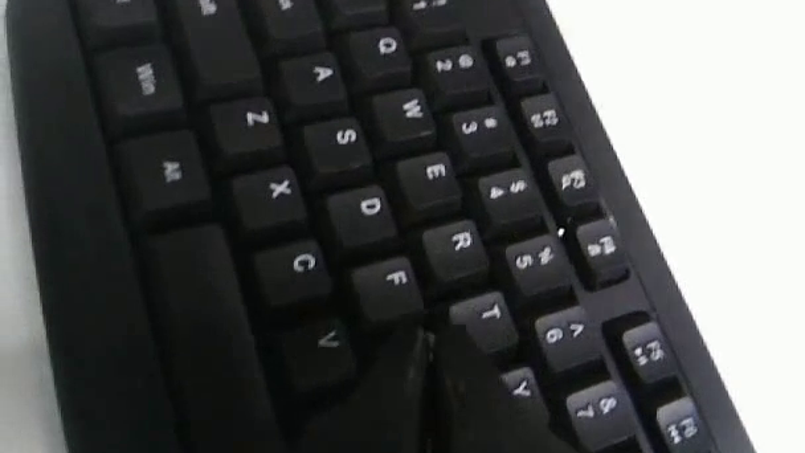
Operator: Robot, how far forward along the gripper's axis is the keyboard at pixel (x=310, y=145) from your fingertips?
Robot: 2 in
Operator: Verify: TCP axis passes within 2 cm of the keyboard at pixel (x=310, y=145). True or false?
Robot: False
